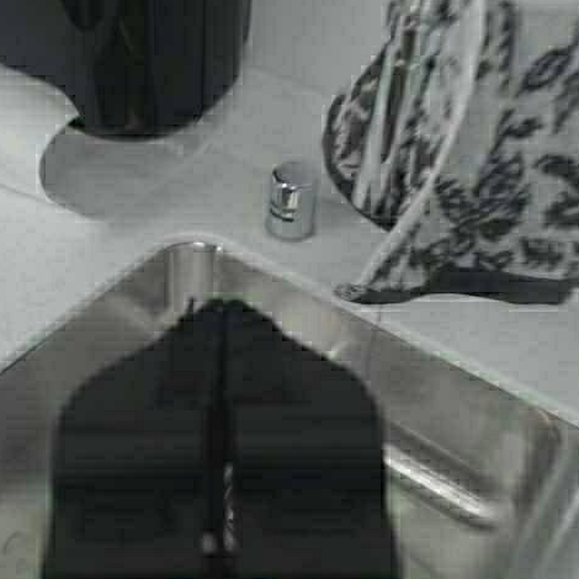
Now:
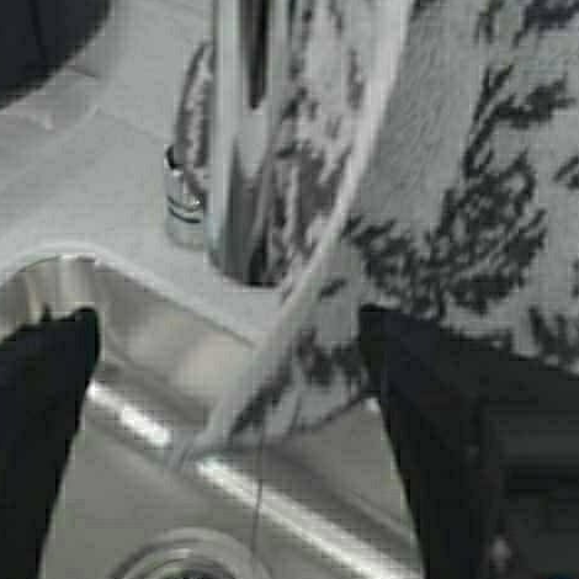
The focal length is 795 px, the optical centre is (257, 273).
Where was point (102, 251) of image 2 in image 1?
[222, 239]
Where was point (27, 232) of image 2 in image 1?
[171, 222]
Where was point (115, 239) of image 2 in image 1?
[232, 230]
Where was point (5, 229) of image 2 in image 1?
[155, 219]
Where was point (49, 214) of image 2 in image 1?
[185, 212]
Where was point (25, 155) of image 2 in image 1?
[163, 173]
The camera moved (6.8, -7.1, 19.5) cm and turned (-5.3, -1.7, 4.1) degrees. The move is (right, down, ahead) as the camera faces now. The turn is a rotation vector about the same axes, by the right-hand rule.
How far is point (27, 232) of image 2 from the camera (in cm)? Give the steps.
Same point in image 1: (171, 222)
Lens distortion: small
Corrected for the turn = (171, 222) rotated by (5.3, 1.7, -4.1) degrees = (188, 153)
Disparity in x = 188 - 27 = 161 px
Pixels from centre = 188 - 257 = -69 px
Depth = (focal length * move right - pixels from centre * move ahead) / disparity = (795 * 6.8 - (-69) * 19.5) / 161 = (5406 - (-1345.5)) / 161 = 6751.5 / 161 = 41.9 cm
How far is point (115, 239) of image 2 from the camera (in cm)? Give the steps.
Same point in image 1: (232, 230)
Lens distortion: small
Corrected for the turn = (232, 230) rotated by (5.3, 1.7, -4.1) degrees = (250, 157)
Disparity in x = 250 - 115 = 135 px
Pixels from centre = 250 - 257 = -7 px
Depth = (focal length * move right - pixels from centre * move ahead) / disparity = (795 * 6.8 - (-7) * 19.5) / 135 = (5406 - (-136.5)) / 135 = 5542.5 / 135 = 41.1 cm
